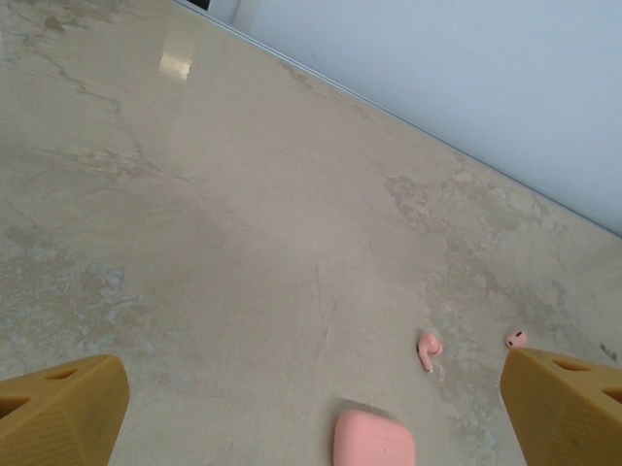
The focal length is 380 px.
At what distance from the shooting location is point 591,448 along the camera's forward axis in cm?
6.5

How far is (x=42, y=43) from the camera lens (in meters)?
0.318

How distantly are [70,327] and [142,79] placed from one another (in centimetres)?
23.9

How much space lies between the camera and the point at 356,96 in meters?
0.527

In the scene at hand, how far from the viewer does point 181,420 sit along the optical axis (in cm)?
21.8

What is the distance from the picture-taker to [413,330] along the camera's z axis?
1.117ft

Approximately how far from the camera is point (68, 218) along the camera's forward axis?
250 mm

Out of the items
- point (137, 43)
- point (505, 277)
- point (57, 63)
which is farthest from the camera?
point (505, 277)

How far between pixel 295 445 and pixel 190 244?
0.156 metres

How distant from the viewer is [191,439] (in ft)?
0.707

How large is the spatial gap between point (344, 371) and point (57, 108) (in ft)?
0.984

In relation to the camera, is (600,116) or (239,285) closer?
(239,285)

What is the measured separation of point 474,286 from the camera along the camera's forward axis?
419mm

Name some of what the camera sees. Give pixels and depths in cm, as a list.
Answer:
- earbud (429, 347): 33.2 cm
- case (373, 439): 24.4 cm

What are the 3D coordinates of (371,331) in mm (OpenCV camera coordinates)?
(54, 85, 317)

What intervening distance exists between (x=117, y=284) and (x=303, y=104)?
12.06 inches

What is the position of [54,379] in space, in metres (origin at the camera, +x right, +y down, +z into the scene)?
(-0.053, 0.031, 0.079)

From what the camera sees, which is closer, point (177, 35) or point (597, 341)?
point (177, 35)
